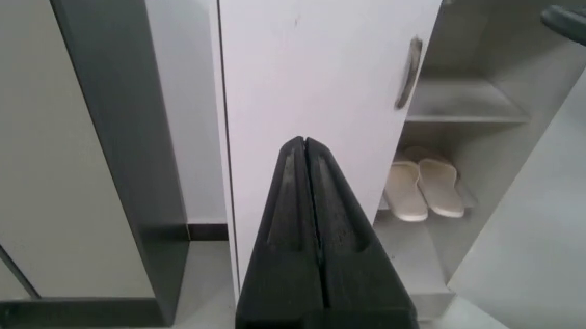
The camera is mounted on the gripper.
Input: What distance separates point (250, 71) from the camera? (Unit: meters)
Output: about 0.404 m
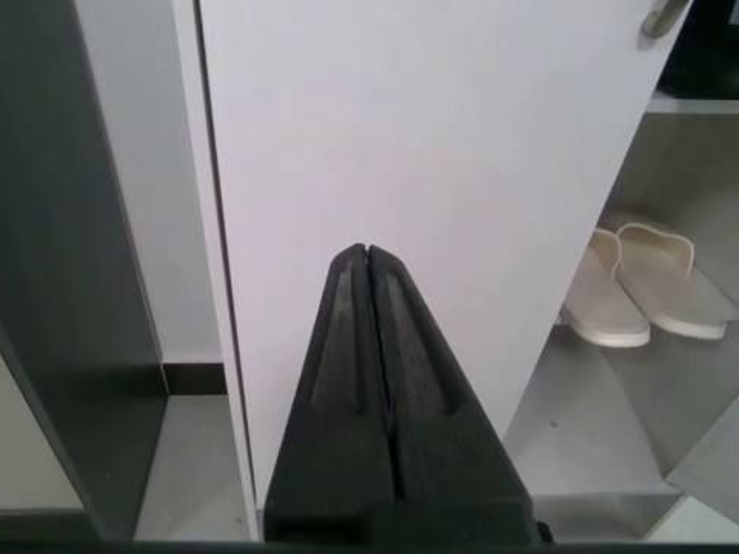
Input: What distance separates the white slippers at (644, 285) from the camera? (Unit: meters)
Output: about 0.517 m
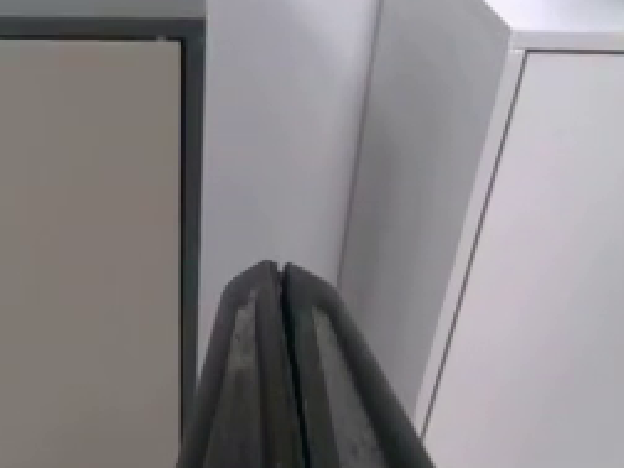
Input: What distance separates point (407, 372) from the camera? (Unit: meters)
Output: about 0.598 m
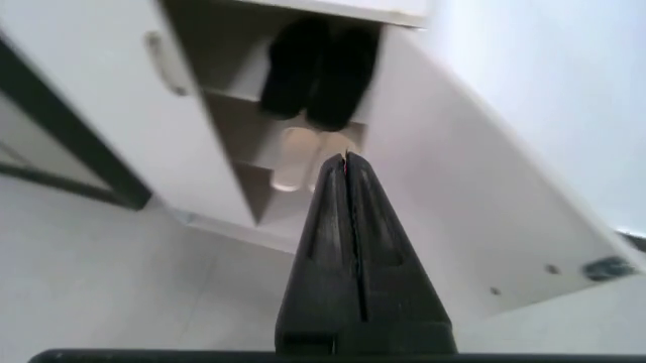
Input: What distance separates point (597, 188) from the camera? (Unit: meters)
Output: about 0.741 m
